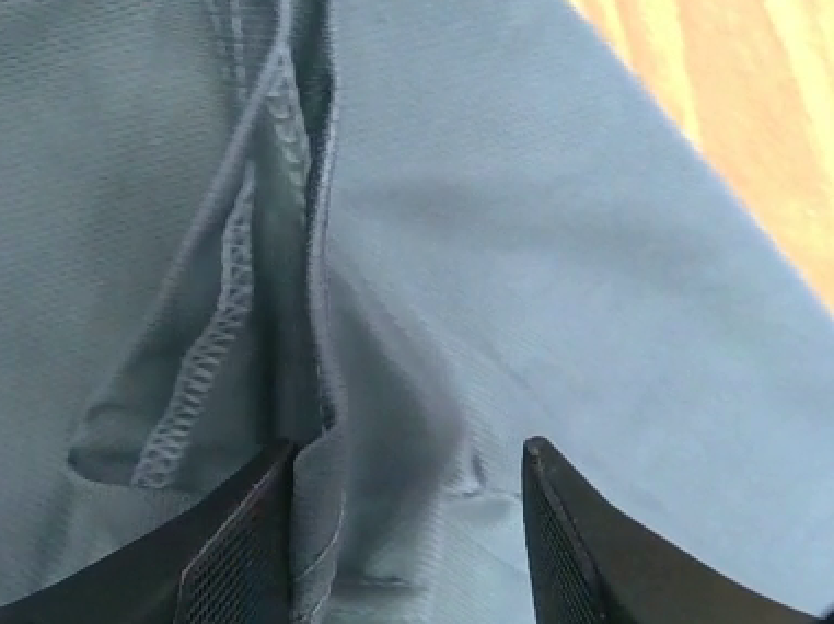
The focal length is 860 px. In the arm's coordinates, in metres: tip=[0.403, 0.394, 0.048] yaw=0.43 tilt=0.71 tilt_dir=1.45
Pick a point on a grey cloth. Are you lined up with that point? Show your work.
Grey cloth: at (176, 141)
Spot straight below the gripper: (368, 421)
Error right in the picture ≈ -0.032 m
Error up in the picture ≈ 0.053 m
Picture right, in the arm's axes = (cos(yaw), sin(yaw)) = (cos(0.43), sin(0.43)) = (0.909, 0.417)
Picture up, in the arm's axes = (-sin(yaw), cos(yaw)) = (-0.417, 0.909)
Move = error right * picture right + error up * picture up = -0.032 * (0.909, 0.417) + 0.053 * (-0.417, 0.909) = (-0.051, 0.035) m
Target = tip + move = (0.403, 0.394) + (-0.051, 0.035) = (0.352, 0.429) m
Distance to move = sqrt((-0.051)^2 + 0.035^2) = 0.062 m
Lined up (within 0.02 m)? 0.062 >= 0.02, so no
